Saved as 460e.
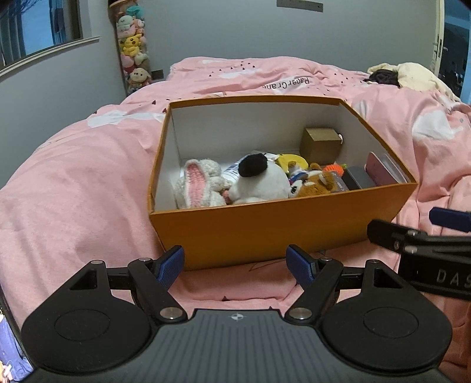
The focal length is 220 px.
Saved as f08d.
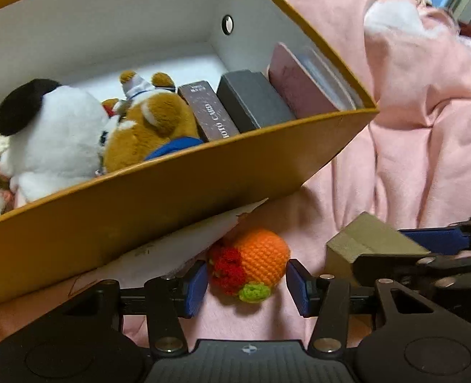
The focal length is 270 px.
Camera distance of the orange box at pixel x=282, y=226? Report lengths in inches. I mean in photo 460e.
8.1 inches
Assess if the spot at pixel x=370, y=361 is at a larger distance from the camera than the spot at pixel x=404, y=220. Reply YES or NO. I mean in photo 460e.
NO
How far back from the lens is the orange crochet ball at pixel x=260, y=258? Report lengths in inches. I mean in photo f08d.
6.1 inches
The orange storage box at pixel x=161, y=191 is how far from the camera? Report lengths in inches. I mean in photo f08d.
4.5 inches
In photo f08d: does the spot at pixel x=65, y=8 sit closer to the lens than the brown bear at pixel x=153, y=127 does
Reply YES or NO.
NO
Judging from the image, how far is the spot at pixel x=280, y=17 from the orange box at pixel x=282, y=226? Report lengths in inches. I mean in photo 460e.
78.8 inches
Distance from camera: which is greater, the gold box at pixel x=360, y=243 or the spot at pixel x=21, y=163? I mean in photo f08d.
The gold box at pixel x=360, y=243
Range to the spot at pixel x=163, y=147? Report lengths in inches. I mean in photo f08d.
5.0 inches
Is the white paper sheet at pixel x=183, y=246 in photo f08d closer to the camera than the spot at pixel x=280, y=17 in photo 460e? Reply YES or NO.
YES
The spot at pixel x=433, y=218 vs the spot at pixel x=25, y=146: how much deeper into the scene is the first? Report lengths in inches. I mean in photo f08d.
2.2 inches
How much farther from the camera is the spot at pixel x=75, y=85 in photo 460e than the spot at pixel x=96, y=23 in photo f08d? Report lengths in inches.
32.6 inches
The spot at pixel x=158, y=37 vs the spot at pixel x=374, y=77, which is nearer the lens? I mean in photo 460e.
The spot at pixel x=374, y=77
